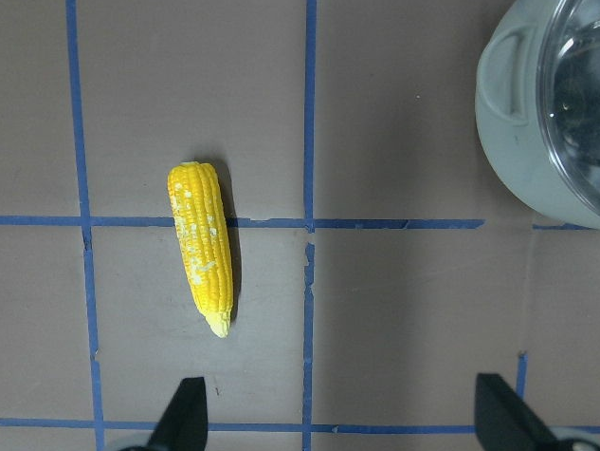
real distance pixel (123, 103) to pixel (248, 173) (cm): 14.5
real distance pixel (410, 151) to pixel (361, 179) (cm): 5.8
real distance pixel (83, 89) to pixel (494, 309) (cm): 48.9
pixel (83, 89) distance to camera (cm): 44.7
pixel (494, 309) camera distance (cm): 47.5
